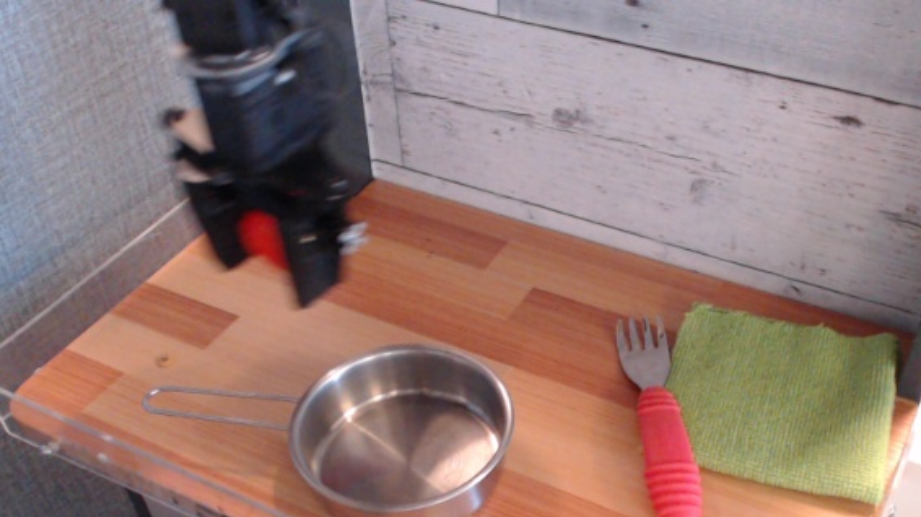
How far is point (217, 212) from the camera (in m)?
0.429
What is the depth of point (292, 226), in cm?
39.4
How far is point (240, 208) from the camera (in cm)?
44.0
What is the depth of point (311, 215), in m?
0.396
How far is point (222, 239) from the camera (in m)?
0.439
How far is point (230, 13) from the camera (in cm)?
34.8
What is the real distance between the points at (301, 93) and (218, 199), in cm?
6.7
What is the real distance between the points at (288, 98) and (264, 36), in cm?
2.8
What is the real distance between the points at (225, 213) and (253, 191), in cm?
2.7
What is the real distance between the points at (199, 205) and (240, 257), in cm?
3.4
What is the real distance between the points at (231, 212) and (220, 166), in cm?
2.2
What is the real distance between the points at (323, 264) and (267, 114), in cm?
7.1
